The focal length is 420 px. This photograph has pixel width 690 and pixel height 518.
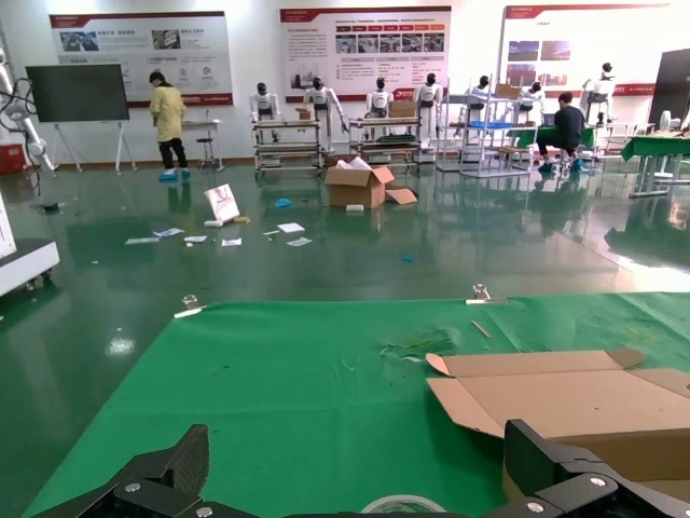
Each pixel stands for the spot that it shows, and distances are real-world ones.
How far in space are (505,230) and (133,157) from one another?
5.113 meters

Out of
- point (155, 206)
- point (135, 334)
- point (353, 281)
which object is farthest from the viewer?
point (155, 206)

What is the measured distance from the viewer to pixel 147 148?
5947 millimetres

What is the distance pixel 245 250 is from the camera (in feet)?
10.555

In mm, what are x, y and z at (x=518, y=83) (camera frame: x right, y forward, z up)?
(2346, 5599, 2309)

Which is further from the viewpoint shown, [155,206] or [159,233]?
[155,206]

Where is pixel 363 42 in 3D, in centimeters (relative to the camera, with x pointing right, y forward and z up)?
(29.1, 561.9, 285.9)

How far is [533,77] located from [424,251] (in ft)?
13.300

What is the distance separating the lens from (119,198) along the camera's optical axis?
474.1cm

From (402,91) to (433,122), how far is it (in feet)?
2.018

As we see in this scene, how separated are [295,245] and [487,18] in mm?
4577

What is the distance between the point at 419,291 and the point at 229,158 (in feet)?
14.937

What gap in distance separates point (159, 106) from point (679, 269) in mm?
5770

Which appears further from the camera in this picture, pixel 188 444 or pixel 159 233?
pixel 159 233

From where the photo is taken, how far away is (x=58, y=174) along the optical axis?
5799 millimetres

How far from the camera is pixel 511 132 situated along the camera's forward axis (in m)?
5.346

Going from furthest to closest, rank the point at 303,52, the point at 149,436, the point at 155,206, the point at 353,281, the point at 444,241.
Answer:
the point at 303,52
the point at 155,206
the point at 444,241
the point at 353,281
the point at 149,436

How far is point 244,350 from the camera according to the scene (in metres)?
0.668

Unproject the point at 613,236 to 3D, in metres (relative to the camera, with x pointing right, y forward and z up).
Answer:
(2.216, 3.416, 0.163)

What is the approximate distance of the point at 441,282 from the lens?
261.2cm

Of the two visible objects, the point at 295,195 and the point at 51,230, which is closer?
the point at 51,230

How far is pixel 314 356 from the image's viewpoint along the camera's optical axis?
0.647 m

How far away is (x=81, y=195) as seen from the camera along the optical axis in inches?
190.97
